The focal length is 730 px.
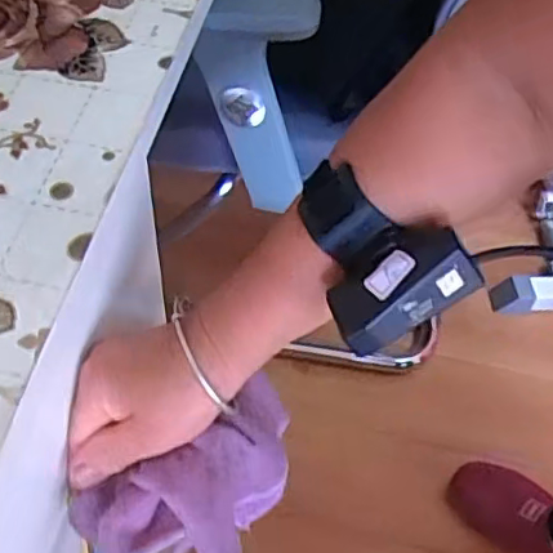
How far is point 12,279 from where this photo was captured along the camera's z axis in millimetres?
357

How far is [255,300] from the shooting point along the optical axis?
0.392m

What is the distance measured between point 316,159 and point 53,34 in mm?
418

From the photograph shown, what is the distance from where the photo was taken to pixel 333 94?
806 mm

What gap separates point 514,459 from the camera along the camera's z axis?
1.080 metres

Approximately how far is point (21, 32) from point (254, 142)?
35.3 cm

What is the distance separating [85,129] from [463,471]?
0.821m

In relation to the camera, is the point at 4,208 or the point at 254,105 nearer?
the point at 4,208

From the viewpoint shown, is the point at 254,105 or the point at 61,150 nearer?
the point at 61,150

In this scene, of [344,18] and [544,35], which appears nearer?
[544,35]

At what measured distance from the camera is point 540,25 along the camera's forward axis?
0.301 metres

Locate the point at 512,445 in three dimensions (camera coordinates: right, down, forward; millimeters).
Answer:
(333, 237, 1106)

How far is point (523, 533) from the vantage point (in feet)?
3.305

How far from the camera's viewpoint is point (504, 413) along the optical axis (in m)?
1.155

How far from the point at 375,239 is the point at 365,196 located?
2.2cm

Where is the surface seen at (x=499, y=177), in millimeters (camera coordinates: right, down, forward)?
(105, -48, 352)

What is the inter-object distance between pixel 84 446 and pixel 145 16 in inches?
11.12

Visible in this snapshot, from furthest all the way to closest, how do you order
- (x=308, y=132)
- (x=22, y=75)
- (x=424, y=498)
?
1. (x=424, y=498)
2. (x=308, y=132)
3. (x=22, y=75)

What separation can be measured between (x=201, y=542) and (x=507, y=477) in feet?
2.428

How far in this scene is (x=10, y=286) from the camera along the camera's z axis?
1.166 feet

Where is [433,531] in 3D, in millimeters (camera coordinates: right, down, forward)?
(210, 342, 1052)

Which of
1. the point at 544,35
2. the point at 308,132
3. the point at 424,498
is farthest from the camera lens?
the point at 424,498

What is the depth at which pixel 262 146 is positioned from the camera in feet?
2.573
